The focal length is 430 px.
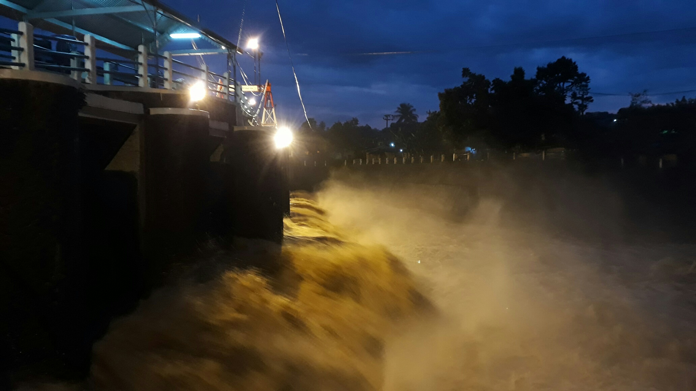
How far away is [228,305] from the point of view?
23.9 ft

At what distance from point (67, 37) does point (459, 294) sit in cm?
1276

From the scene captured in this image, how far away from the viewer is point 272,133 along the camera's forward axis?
35.4 feet

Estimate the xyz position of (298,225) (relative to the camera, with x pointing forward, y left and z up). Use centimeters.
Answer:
(1570, 178, -108)

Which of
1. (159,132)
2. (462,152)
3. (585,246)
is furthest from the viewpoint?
(462,152)

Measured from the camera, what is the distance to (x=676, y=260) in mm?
16766

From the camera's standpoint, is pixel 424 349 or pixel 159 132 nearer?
pixel 159 132

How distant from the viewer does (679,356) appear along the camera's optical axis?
9.41 meters

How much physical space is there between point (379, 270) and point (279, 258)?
11.8 feet

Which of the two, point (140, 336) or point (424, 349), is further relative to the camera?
point (424, 349)

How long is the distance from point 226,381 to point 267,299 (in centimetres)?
216

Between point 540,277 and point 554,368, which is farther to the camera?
point 540,277

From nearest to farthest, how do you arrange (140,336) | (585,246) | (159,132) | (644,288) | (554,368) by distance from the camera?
(140,336) → (159,132) → (554,368) → (644,288) → (585,246)

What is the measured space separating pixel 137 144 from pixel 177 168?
0.72m

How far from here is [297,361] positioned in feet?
22.0

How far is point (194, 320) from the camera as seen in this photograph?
6.68 meters

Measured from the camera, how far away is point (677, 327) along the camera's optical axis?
1088 centimetres

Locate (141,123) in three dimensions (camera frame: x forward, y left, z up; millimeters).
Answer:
(7262, 3459, 1205)

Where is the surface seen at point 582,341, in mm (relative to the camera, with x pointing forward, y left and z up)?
(9938, -5384, -3360)

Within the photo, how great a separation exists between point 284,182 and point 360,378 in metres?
8.15

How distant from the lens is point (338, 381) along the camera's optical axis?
6.74m

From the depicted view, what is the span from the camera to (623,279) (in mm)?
14906

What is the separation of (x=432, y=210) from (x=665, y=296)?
13.7 m
